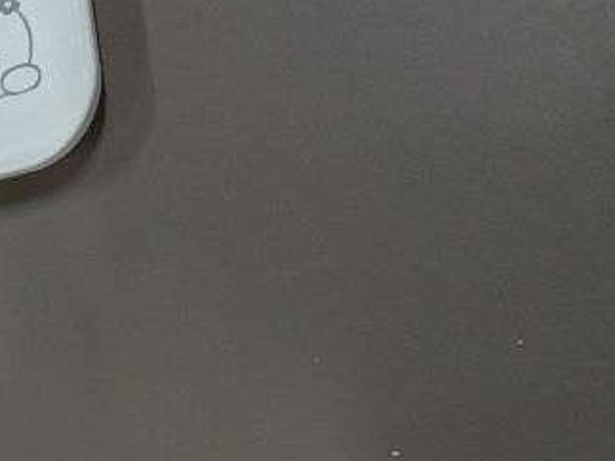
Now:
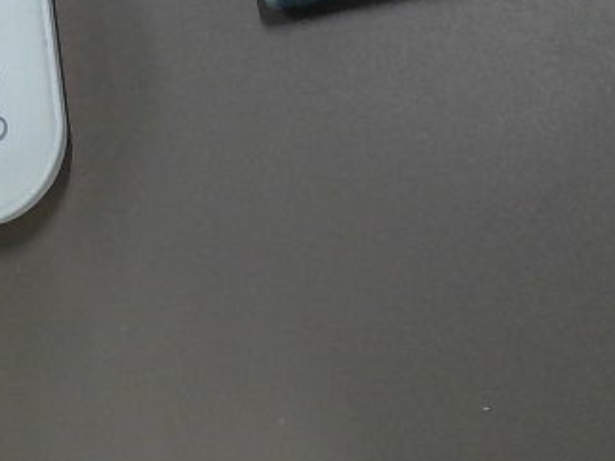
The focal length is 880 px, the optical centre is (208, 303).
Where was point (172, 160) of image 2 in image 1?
[205, 104]
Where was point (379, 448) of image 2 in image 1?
[414, 383]
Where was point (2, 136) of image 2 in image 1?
[37, 84]
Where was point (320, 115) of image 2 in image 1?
[353, 54]
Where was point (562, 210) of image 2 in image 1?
[598, 143]
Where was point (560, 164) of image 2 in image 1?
[596, 98]
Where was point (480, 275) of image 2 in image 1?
[515, 210]
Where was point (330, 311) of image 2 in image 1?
[364, 249]
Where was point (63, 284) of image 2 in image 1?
[98, 229]
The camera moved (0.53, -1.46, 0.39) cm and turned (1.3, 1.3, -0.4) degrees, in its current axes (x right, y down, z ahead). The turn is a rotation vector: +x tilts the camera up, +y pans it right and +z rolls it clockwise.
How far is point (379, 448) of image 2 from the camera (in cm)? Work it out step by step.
Same point in image 1: (414, 383)
Lens distortion: small
Without the rotation = (414, 383) rotated by (-1.3, -1.3, 0.4) degrees = (393, 404)
Parallax in y = 404 - 448 = -44 px
Pixels from centre = 404 - 303 = 101 px
Depth = (focal length × move down - pixels from centre × move ahead) / parallax = (880 × (-1.46) - 101 × 0.39) / (-44) = (-1284.8 - 39.39) / (-44) = -1324.19 / (-44) = 30.1 cm
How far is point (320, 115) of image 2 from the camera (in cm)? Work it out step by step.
Same point in image 1: (353, 54)
Lens distortion: small
Without the rotation = (353, 54) rotated by (-1.3, -1.3, 0.4) degrees = (333, 77)
Parallax in y = 77 - 115 = -38 px
Pixels from centre = 77 - 303 = -226 px
Depth = (focal length × move down - pixels from centre × move ahead) / parallax = (880 × (-1.46) - (-226) × 0.39) / (-38) = (-1284.8 - (-88.14)) / (-38) = -1196.66 / (-38) = 31.5 cm
